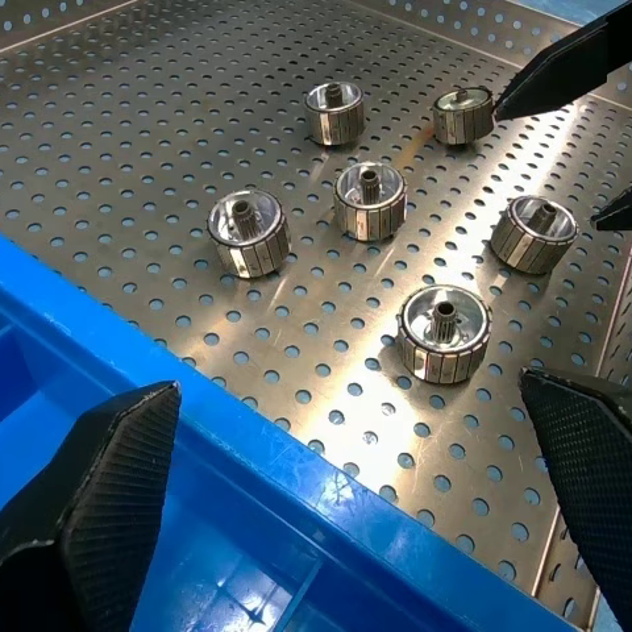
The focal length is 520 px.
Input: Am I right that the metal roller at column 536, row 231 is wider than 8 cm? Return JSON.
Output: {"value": false}
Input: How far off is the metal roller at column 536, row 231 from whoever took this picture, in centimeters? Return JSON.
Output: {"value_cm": 24.4}
